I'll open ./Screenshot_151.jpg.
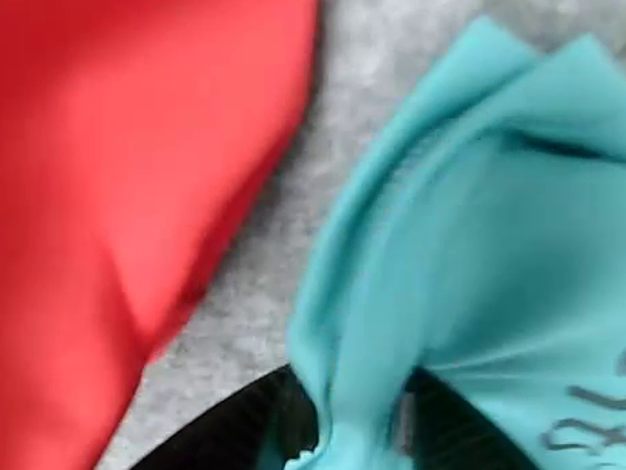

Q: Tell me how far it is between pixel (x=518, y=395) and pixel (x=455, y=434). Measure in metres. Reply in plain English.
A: Around 0.038 meters, point to point.
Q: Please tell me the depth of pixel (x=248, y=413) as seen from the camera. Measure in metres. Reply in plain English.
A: I'd say 0.108 meters.
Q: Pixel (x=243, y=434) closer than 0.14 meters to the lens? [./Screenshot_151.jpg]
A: Yes
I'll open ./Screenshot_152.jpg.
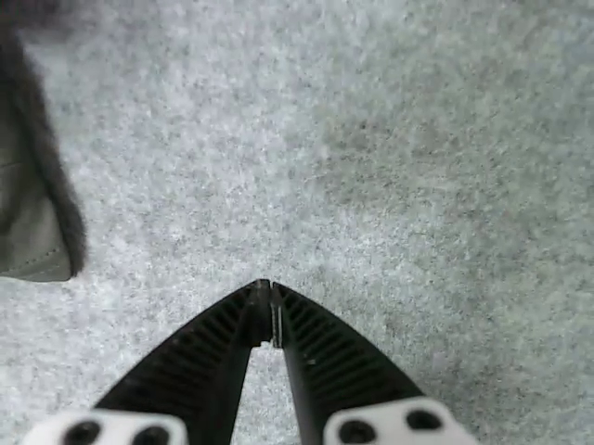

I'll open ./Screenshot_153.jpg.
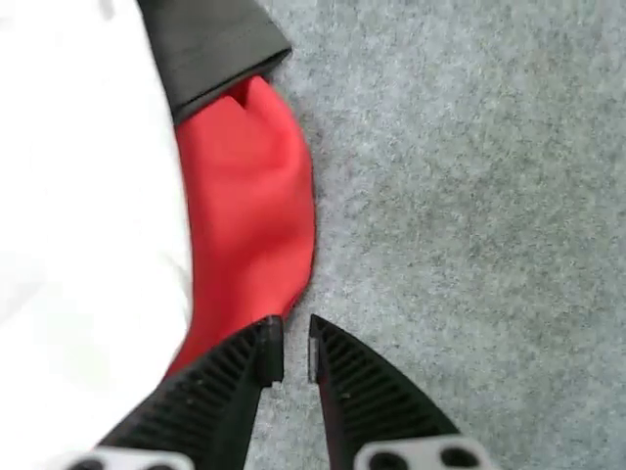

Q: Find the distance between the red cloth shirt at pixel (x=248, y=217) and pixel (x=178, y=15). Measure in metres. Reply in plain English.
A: They're about 0.074 meters apart.
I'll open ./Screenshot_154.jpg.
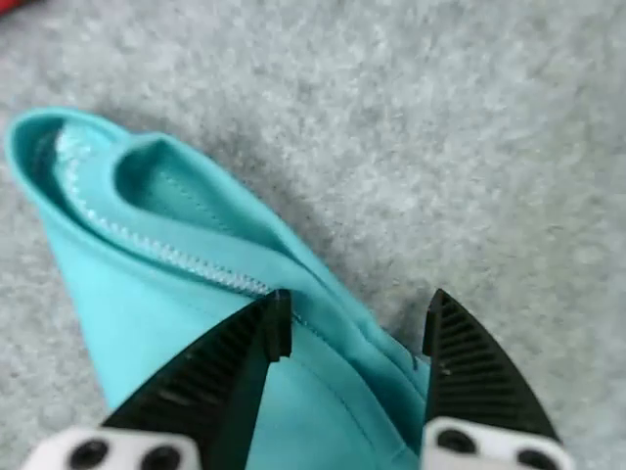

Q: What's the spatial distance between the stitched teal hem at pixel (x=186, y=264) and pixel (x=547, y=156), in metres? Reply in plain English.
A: Straight line: 0.106 meters.
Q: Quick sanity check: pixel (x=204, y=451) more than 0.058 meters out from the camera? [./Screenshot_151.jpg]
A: Yes
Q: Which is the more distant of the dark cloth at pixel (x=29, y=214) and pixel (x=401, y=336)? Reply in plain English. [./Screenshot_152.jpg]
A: Pixel (x=401, y=336) is more distant.
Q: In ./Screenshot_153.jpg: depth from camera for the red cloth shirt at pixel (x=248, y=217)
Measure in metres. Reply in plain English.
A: That's 0.156 meters.
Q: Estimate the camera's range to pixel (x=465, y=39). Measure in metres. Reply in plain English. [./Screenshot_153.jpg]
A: The depth is 0.168 meters.
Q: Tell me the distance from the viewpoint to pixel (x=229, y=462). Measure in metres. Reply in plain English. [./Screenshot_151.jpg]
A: The camera is 0.095 meters from pixel (x=229, y=462).
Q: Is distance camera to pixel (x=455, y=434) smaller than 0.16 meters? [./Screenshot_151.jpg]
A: Yes
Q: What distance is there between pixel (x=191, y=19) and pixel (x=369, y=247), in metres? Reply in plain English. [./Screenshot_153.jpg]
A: I'd say 0.109 meters.
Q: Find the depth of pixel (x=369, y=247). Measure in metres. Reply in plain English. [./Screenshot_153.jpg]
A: Estimated at 0.186 meters.
